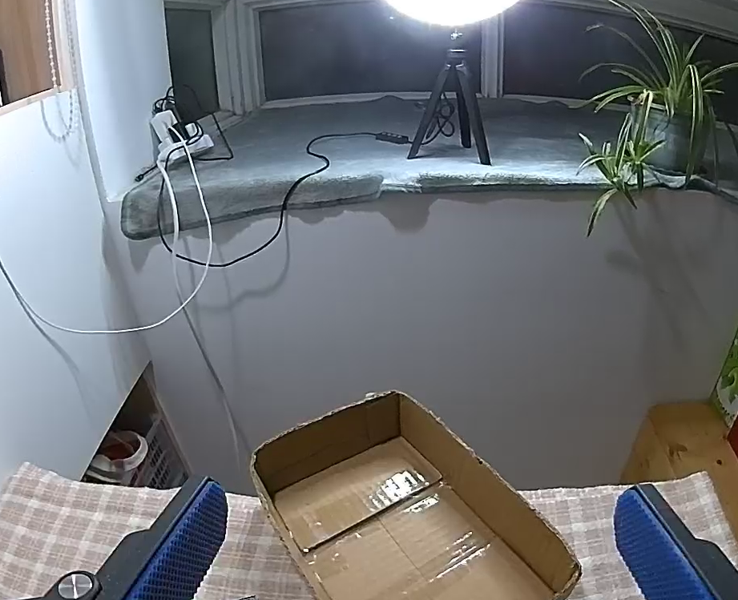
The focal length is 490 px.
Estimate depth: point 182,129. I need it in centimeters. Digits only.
84.5
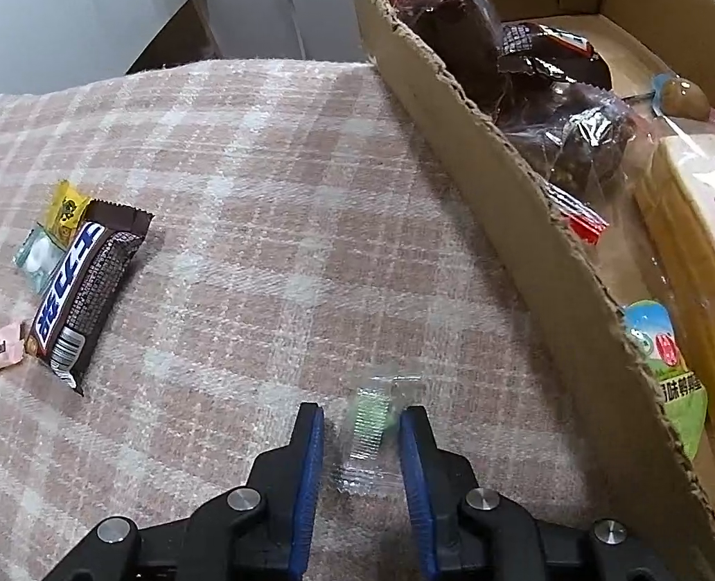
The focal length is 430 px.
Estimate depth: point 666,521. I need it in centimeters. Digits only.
6.7
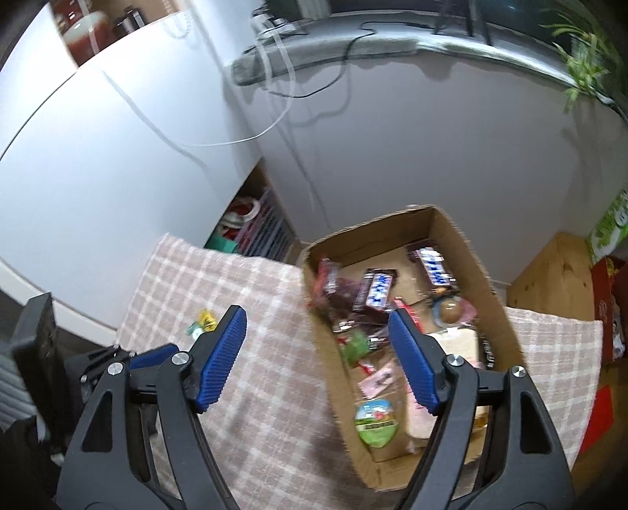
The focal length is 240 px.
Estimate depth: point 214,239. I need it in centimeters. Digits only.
69.9
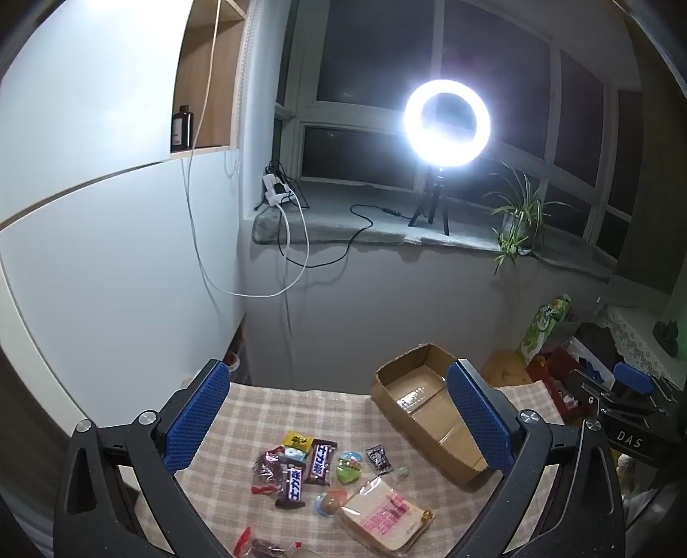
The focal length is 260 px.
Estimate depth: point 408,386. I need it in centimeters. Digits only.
48.8
